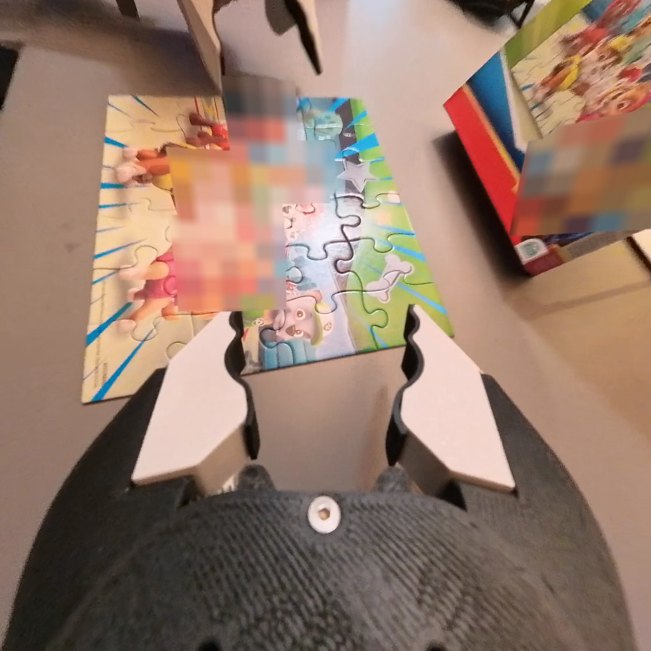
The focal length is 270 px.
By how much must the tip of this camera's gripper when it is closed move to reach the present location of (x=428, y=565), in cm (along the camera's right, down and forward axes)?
(1.7, 5.3, -10.9)

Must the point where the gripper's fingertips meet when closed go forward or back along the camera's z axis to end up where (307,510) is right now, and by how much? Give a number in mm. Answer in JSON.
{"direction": "back", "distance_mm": 102}

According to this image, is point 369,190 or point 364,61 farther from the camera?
point 364,61

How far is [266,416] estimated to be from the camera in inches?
6.29

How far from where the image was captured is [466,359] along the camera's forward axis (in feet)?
0.30

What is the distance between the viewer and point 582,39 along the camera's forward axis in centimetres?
18.7

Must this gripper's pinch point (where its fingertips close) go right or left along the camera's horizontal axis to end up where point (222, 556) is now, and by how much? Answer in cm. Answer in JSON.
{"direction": "left", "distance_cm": 1.7}

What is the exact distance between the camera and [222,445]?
6.5cm

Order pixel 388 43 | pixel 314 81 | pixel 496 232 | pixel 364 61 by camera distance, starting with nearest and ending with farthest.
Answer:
pixel 496 232 → pixel 314 81 → pixel 364 61 → pixel 388 43

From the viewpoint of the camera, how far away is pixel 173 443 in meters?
0.07

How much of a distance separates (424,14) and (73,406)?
0.59 metres

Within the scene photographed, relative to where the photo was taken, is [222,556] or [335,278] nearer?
[222,556]

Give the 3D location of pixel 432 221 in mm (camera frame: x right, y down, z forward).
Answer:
(92, -89, 234)

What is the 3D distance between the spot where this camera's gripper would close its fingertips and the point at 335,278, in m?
0.05

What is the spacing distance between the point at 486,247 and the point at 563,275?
6.8 centimetres

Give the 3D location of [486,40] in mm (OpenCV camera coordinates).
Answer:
(216, -383, 367)

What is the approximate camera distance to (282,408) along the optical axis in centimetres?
16.3

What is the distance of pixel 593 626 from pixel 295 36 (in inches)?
18.52

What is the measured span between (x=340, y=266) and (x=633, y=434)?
23.0cm

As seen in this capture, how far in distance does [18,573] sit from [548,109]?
1.337 feet

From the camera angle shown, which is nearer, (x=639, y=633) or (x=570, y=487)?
(x=570, y=487)

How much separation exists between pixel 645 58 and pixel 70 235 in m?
0.38

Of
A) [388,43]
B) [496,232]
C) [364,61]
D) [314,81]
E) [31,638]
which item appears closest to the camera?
[31,638]

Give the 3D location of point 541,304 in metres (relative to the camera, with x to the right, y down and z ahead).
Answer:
(0.170, -0.016, 0.215)

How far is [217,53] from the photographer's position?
20.3 cm

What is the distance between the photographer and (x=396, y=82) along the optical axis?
0.30 m

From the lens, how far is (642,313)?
0.22 meters
